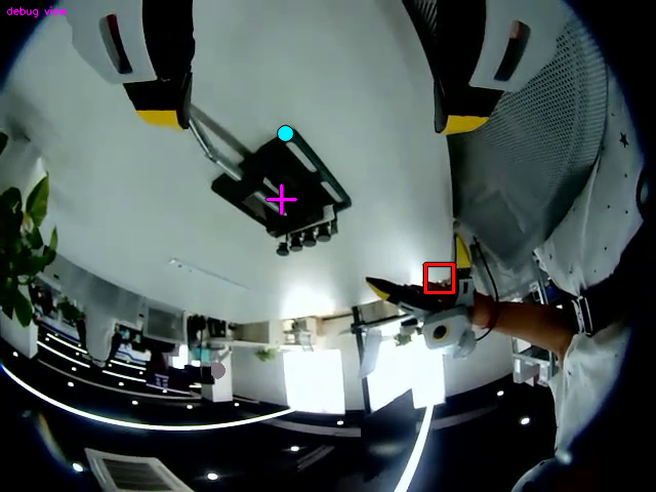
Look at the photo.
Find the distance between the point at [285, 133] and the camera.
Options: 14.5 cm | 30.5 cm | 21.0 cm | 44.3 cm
21.0 cm
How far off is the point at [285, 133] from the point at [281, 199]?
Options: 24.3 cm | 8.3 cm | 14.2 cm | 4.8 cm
8.3 cm
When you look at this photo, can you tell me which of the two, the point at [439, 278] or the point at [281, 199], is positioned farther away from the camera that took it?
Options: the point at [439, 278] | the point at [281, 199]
the point at [439, 278]
